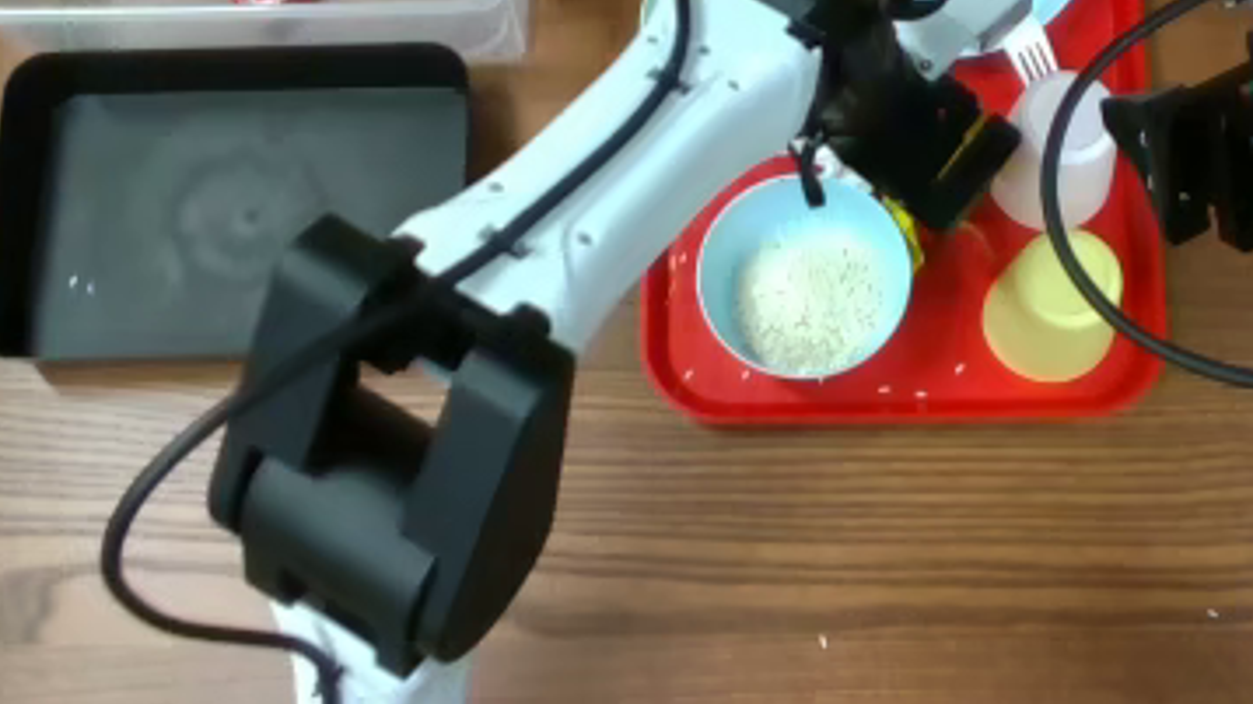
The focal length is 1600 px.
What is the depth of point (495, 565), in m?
0.497
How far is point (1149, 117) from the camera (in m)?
0.637
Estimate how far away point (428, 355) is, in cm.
50.7
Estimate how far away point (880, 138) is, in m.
0.773
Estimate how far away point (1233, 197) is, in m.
0.633
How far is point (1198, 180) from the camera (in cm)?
64.9
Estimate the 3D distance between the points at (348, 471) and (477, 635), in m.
0.070
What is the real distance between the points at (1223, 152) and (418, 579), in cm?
34.1
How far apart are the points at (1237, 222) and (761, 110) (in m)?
0.201
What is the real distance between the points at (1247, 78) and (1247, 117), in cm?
2.1
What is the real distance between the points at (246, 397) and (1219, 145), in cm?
36.8
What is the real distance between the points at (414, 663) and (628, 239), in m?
0.153
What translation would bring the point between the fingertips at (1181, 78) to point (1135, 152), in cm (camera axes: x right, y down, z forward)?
-2.7, 3.6, -3.3
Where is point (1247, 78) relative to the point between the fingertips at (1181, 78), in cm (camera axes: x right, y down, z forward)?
0.7, 1.1, -9.3
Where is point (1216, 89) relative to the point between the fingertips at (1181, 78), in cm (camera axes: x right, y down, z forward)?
-0.6, 1.5, -9.4
